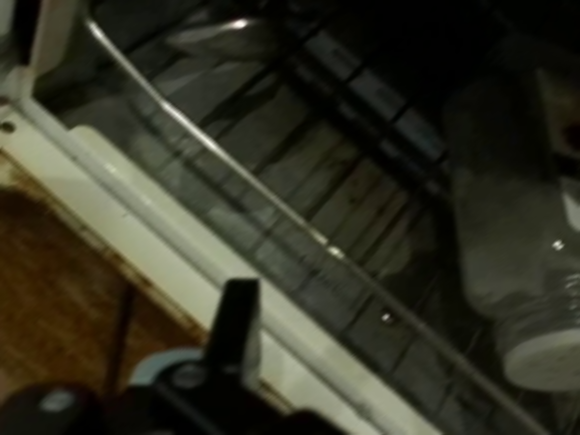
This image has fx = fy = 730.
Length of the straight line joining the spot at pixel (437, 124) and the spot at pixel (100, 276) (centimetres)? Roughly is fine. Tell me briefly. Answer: 14 centimeters or so.
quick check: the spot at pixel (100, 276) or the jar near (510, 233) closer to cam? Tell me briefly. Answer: The closer one is the jar near (510, 233).
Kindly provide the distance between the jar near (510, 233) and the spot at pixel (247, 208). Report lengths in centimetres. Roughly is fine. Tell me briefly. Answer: ~10 centimeters
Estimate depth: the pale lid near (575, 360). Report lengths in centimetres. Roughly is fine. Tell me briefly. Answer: 20 centimeters from the camera.
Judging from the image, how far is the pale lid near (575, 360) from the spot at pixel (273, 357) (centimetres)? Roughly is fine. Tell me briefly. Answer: Estimated: 9 centimeters.
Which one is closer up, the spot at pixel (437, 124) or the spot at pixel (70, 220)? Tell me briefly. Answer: the spot at pixel (70, 220)
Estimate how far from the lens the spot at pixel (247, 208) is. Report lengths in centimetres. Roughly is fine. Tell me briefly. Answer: 26 centimeters from the camera.
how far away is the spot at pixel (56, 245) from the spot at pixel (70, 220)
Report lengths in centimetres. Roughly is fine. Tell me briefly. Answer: About 3 centimeters, straight-line.
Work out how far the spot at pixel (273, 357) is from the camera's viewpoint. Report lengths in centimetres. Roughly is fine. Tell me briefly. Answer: It's 23 centimeters away.
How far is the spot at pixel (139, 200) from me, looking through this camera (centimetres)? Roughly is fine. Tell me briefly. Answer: Approximately 23 centimeters.
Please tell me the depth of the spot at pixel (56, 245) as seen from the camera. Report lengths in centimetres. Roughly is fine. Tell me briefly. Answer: 25 centimeters from the camera.
